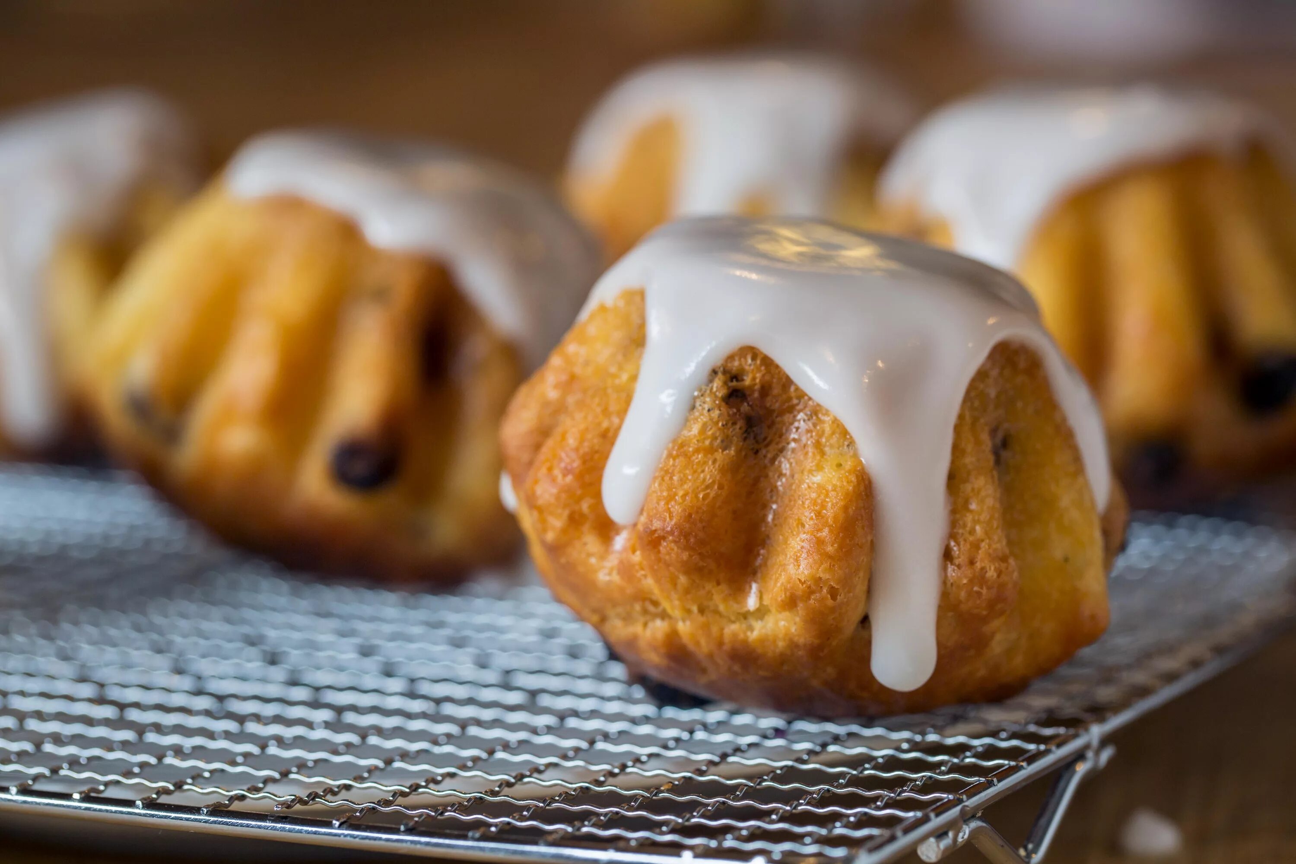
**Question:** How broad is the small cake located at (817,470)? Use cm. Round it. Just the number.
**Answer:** 7

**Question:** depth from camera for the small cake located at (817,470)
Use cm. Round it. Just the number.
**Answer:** 25

